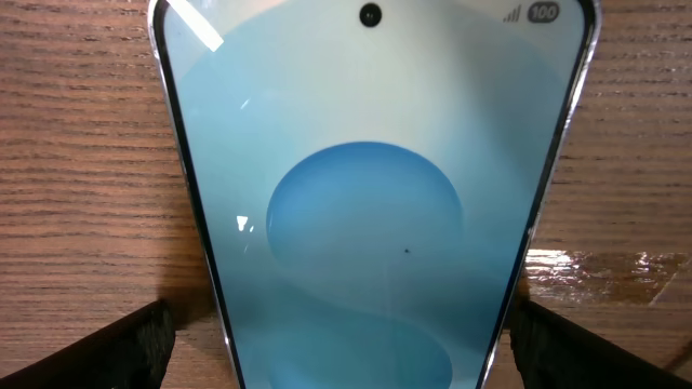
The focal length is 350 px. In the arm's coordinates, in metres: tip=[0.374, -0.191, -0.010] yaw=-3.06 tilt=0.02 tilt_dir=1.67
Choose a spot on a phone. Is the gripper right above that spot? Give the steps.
Phone: at (371, 115)
Where the gripper would land: (343, 319)
Gap right in the picture ~ 0.005 m
Gap up in the picture ~ 0.058 m
Picture right, in the arm's axes = (cos(yaw), sin(yaw)) = (cos(-3.06), sin(-3.06)) = (-0.997, -0.082)
Picture up, in the arm's axes = (-sin(yaw), cos(yaw)) = (0.082, -0.997)
Move = gap right * picture right + gap up * picture up = 0.005 * (-0.997, -0.082) + 0.058 * (0.082, -0.997) = (0.000, -0.058) m
New position = tip + move = (0.374, -0.191) + (0.000, -0.058) = (0.374, -0.249) m
Distance to move = sqrt(0.000**2 + (-0.058)**2) = 0.058 m
Lined up (within 0.02 m)? 0.058 >= 0.02, so no
